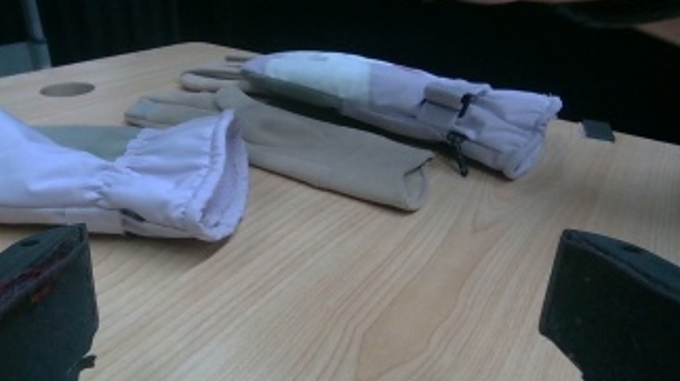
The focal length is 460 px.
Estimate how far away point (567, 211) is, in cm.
26.9
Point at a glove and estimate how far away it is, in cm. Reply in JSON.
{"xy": [426, 106], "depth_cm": 32.4}
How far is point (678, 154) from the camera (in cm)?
34.7
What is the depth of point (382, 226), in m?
0.25
